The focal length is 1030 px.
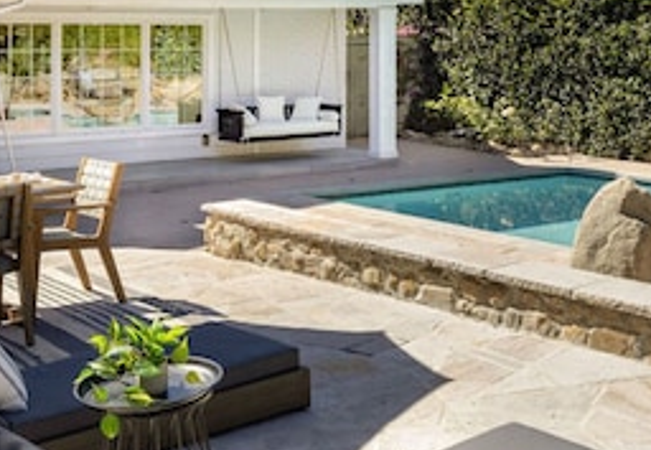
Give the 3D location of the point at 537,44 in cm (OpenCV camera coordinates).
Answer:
(358, -306, 1727)

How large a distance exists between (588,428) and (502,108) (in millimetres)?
12942

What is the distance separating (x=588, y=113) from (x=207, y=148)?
6247 mm

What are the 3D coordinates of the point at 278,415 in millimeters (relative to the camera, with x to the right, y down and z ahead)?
(-256, 1019, 5693)

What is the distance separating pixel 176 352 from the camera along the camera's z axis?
415cm

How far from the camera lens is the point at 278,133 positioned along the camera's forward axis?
644 inches

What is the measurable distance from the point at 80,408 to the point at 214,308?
3.14 metres

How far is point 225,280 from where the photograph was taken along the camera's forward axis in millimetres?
8774

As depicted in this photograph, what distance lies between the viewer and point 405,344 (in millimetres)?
6977

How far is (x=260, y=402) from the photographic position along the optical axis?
558 cm

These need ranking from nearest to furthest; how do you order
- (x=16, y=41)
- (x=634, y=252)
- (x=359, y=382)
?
(x=359, y=382)
(x=634, y=252)
(x=16, y=41)

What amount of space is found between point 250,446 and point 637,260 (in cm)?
434

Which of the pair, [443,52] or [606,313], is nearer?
[606,313]

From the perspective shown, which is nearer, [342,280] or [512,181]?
[342,280]

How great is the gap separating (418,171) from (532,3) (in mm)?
3970

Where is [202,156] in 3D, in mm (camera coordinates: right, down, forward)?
(-1981, -1114, 16487)

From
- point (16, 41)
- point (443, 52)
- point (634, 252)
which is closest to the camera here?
point (634, 252)

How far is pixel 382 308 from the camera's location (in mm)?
7831

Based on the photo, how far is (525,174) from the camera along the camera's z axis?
15.8 meters

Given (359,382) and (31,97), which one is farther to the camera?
(31,97)

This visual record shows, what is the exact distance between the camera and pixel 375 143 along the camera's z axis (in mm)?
16837

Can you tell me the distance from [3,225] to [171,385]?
10.6ft

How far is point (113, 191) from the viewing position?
7948 mm
